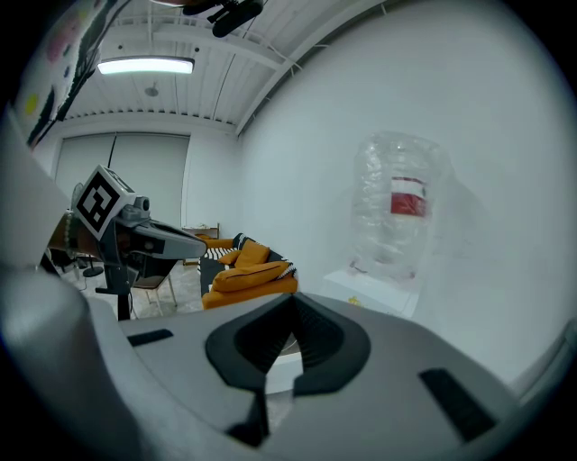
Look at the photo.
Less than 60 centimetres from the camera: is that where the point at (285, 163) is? no
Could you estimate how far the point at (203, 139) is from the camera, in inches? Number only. 90.8
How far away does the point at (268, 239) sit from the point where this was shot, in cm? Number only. 143.9
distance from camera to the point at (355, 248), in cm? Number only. 40.2
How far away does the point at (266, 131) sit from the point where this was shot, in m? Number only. 1.617
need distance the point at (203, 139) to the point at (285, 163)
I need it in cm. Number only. 250.6
